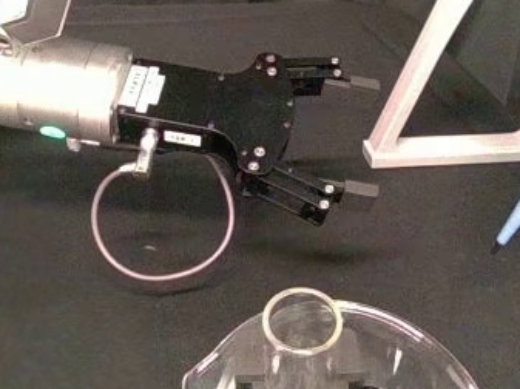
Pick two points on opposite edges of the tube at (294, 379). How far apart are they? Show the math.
Real span ≈ 1.6 cm
Opposite edges: (266, 379), (335, 379)
Span in the image = 335 - 266 = 69 px
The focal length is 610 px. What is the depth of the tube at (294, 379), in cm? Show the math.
Depth = focal length · real span / span in the image = 610 · 1.6 / 69 = 14.1 cm
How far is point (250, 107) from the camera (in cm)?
34.5
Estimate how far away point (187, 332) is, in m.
0.356
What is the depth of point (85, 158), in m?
0.486
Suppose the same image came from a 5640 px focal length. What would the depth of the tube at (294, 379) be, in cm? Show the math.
Depth = focal length · real span / span in the image = 5640 · 1.6 / 69 = 130.8 cm
